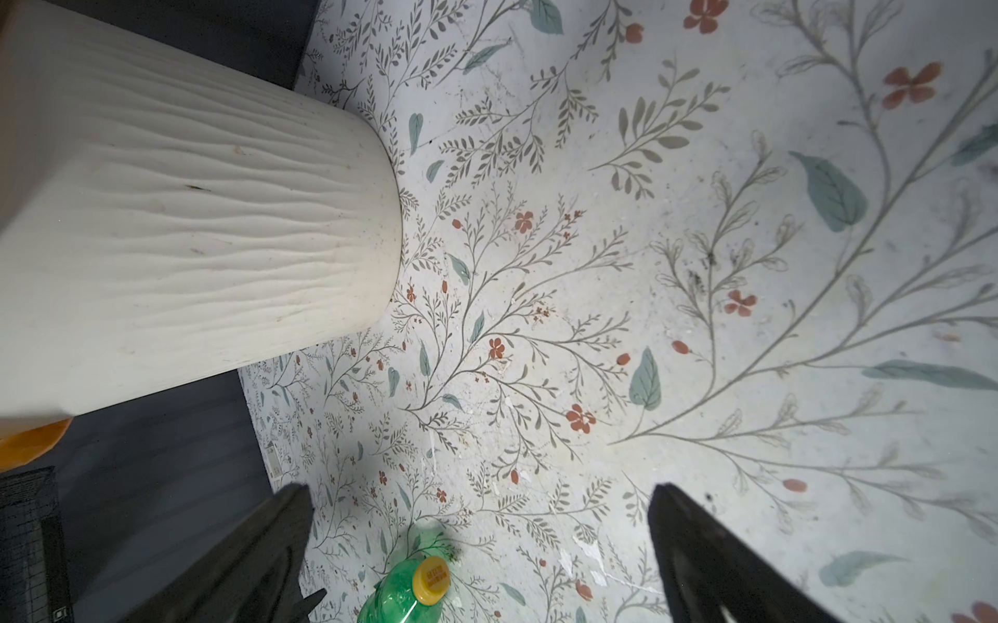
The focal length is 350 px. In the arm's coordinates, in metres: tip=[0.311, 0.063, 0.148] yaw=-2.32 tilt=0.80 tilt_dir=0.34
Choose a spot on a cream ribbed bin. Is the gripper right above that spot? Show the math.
Cream ribbed bin: pixel (188, 226)
Where the gripper would land: (642, 376)
Offset right in the picture ≈ -0.200 m
Offset up in the picture ≈ 0.078 m
Picture right, in the arm's axes = (cos(yaw), sin(yaw)) = (cos(-2.32), sin(-2.32)) = (-0.681, -0.732)
Picture up, in the arm's axes = (-sin(yaw), cos(yaw)) = (0.732, -0.681)
Move = offset right × picture right + offset up × picture up = -0.200 × (-0.681, -0.732) + 0.078 × (0.732, -0.681) = (0.193, 0.093) m
Target = tip + move = (0.311, 0.063) + (0.193, 0.093) = (0.504, 0.156) m
Length of the move = √(0.193² + 0.093²) = 0.214 m
Lined up (within 0.02 m)? 0.214 ≥ 0.02, so no
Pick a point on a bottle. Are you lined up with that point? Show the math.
Bottle: pixel (411, 593)
Where the gripper would land: (642, 376)
Offset right in the picture ≈ -0.172 m
Offset up in the picture ≈ -0.216 m
Picture right, in the arm's axes = (cos(yaw), sin(yaw)) = (cos(-2.32), sin(-2.32)) = (-0.681, -0.732)
Picture up, in the arm's axes = (-sin(yaw), cos(yaw)) = (0.732, -0.681)
Move = offset right × picture right + offset up × picture up = -0.172 × (-0.681, -0.732) + (-0.216) × (0.732, -0.681) = (-0.041, 0.273) m
Target = tip + move = (0.311, 0.063) + (-0.041, 0.273) = (0.270, 0.336) m
Length of the move = √((-0.041)² + 0.273²) = 0.276 m
Lined up (within 0.02 m)? 0.276 ≥ 0.02, so no
